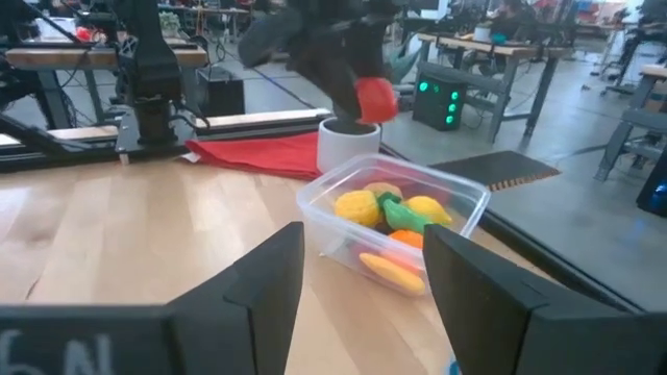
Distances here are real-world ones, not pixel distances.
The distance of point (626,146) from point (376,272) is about 334 cm.
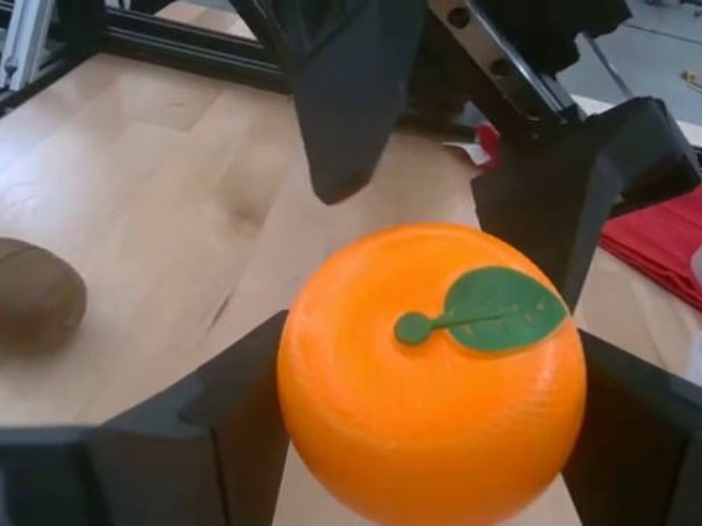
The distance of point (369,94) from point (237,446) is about 7 cm.
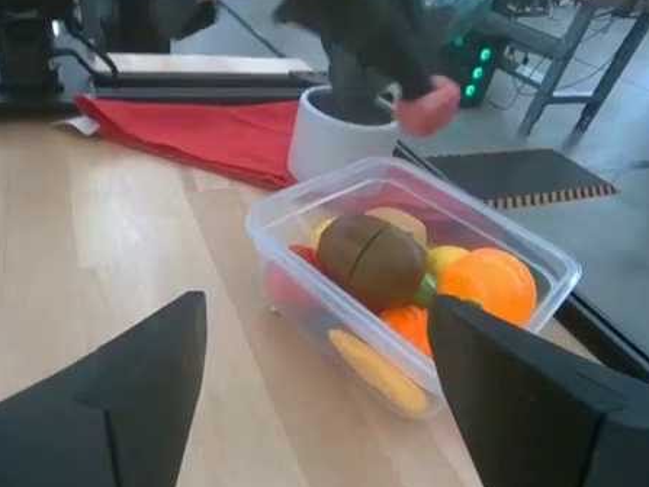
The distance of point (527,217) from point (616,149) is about 140 cm.
